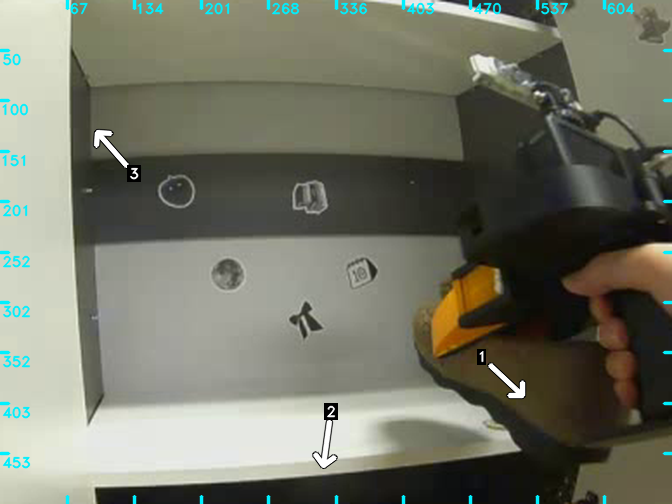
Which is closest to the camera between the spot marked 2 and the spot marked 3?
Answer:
spot marked 2
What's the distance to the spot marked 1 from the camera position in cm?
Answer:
26.0
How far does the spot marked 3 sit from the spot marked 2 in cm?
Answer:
51.2
